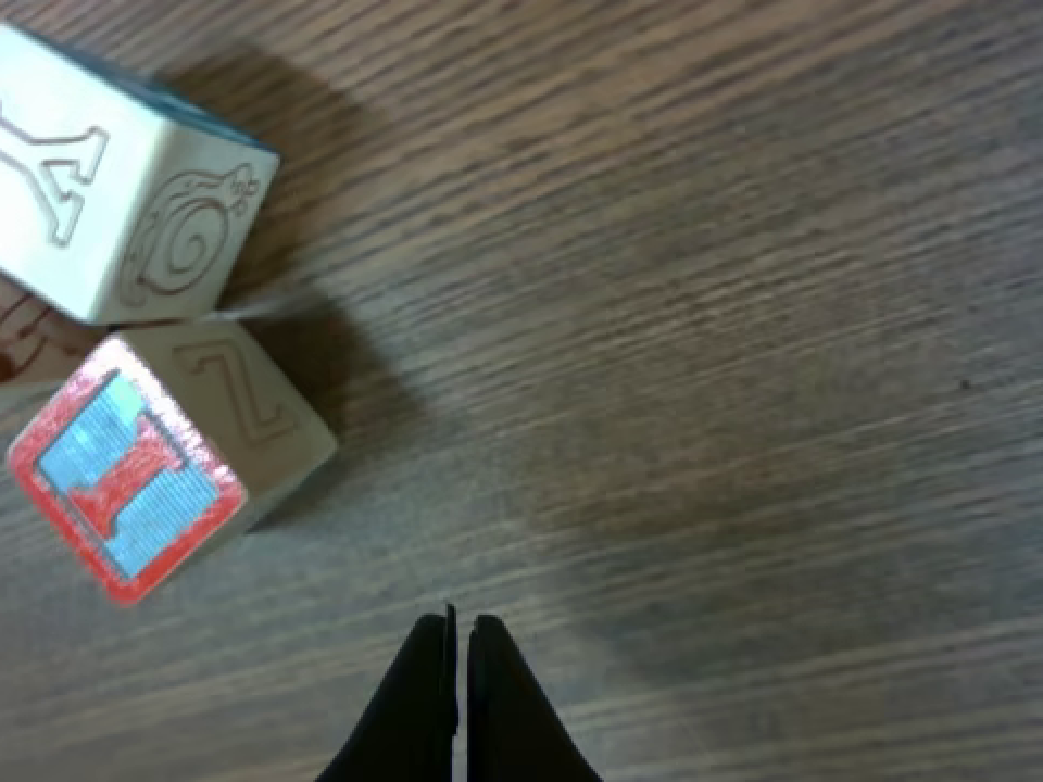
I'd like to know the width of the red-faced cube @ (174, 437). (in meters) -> roughly 0.040 m
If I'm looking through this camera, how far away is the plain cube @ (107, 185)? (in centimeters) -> roughly 9.1 cm
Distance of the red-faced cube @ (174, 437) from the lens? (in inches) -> roughly 3.9 in
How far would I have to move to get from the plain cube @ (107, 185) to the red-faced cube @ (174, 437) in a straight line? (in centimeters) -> roughly 3.5 cm
